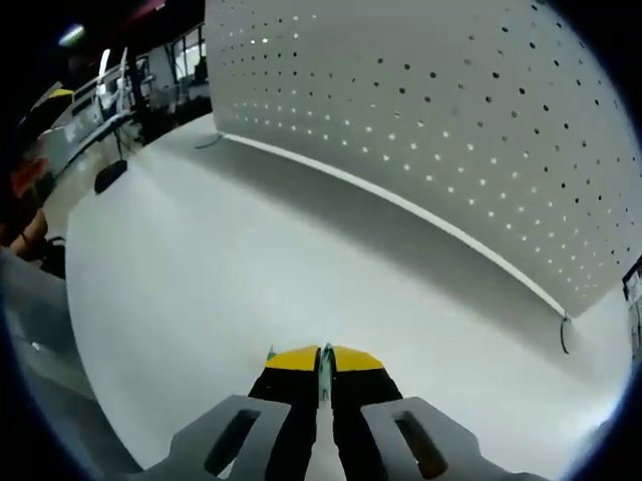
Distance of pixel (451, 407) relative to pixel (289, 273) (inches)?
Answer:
6.8
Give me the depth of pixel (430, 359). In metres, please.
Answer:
0.130
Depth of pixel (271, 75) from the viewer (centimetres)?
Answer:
19.9
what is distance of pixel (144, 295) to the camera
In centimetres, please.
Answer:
14.2
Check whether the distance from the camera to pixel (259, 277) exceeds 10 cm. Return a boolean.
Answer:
True
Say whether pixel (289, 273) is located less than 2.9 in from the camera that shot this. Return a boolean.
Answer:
False
